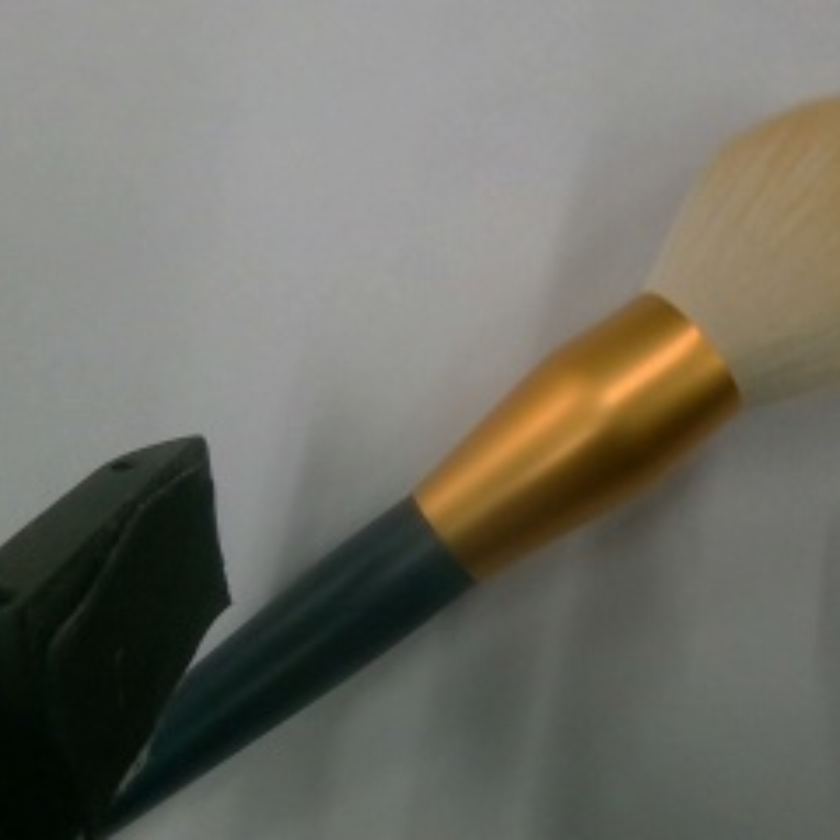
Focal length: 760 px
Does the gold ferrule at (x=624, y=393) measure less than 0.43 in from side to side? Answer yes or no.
no
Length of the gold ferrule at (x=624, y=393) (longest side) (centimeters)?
approximately 4.5 cm
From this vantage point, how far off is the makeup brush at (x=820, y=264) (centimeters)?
approximately 9.5 cm
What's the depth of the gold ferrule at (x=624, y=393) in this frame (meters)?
approximately 0.102 m
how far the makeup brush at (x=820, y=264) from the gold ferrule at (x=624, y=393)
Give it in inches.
approximately 1.1 in
